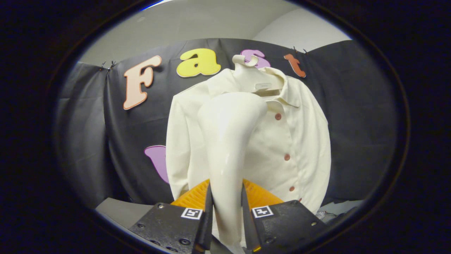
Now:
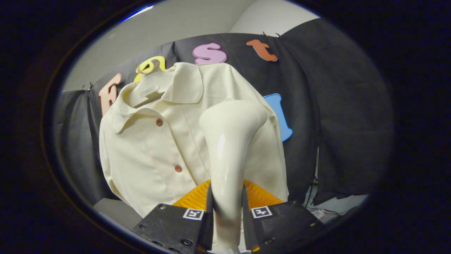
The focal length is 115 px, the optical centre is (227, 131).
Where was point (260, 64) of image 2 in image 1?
hidden
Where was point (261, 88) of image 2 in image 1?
hidden
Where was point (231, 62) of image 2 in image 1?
hidden
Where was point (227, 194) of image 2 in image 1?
moved
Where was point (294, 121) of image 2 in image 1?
hidden
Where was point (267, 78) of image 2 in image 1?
hidden
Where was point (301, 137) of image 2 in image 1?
hidden
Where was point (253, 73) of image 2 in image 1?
hidden
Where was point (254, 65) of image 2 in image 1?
hidden
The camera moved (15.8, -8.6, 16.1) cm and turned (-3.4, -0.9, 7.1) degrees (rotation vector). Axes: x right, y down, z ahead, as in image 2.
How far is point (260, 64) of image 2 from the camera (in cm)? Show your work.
In image 1: hidden, so can't triangulate
Depth ≈ 64.7 cm
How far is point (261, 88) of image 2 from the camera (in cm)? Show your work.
In image 1: hidden, so can't triangulate
Depth ≈ 62.7 cm
